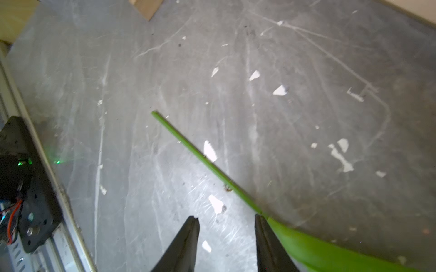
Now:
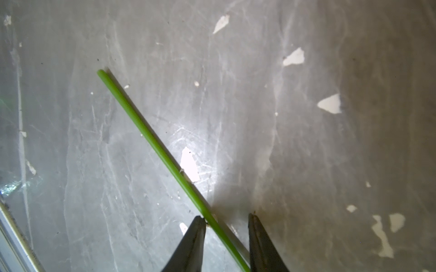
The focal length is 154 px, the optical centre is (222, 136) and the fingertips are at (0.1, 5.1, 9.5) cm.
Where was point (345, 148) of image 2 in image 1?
[296, 110]
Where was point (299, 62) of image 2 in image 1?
[257, 76]
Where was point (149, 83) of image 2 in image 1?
[180, 111]
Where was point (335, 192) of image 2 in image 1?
[301, 138]
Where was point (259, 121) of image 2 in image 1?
[244, 111]
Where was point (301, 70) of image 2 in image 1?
[260, 80]
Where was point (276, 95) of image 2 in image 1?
[250, 95]
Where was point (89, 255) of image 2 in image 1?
[142, 252]
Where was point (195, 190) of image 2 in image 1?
[216, 166]
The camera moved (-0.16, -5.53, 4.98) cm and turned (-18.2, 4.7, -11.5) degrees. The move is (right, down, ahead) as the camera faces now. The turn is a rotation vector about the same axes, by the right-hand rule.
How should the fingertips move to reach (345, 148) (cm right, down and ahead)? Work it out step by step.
Same point in image 1: (296, 110)
Lens distortion: small
With the camera's turn undone = (296, 110) rotated by (18.2, -4.7, 11.5) degrees = (296, 73)
Disparity in y = 73 - 148 = -75 px
Pixels from centre = 73 - 136 = -63 px
Depth = (focal length × move down - pixels from centre × move ahead) / disparity = (154 × (-5.53) - (-63) × 4.98) / (-75) = (-851.62 - (-313.74)) / (-75) = -537.88 / (-75) = 7.2 cm
Right of the camera = (x - centre x) × depth / focal length = (345 - 222) × 7.2 / 154 = 5.8 cm
Down from the camera = (y - centre y) × depth / focal length = (148 - 136) × 7.2 / 154 = 0.6 cm
Offset = (right, down, depth) - fingertips = (5.8, 0.6, 7.2) - (0.1, 5.1, 9.5) = (5.7, -4.5, -2.3) cm
Is that point where the fingertips would close? no
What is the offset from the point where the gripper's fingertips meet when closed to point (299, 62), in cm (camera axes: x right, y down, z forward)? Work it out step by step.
Same point in image 1: (257, 76)
Lens distortion: small, but non-square pixels can throw off triangulation
Estimated depth ≈ 7.6 cm
Right of the camera ≈ 3.8 cm
Down from the camera ≈ -3.5 cm
Offset = (right, down, depth) - fingertips = (3.8, -3.5, 7.6) - (0.1, 5.1, 9.5) = (3.7, -8.6, -1.9) cm
Is that point where the fingertips would close? no
